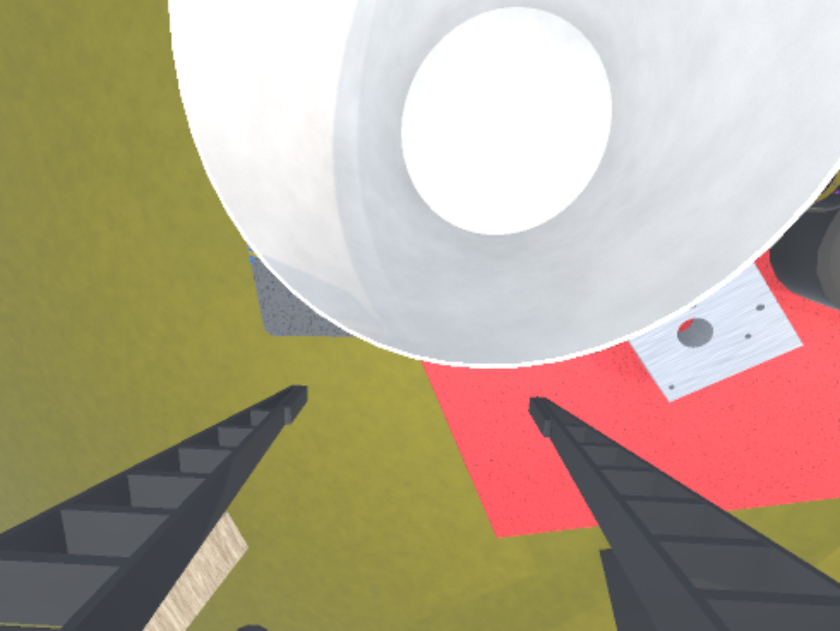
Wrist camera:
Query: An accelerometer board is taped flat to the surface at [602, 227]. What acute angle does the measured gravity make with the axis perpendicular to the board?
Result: Roughly 79 degrees.
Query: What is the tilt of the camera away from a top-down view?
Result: Roughly 22 degrees.
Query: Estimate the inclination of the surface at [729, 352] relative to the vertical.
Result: Roughly 90 degrees.
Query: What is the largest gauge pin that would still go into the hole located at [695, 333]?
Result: Roughly 1.0 inches.
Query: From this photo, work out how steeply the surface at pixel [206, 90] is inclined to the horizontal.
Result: Roughly 87 degrees.
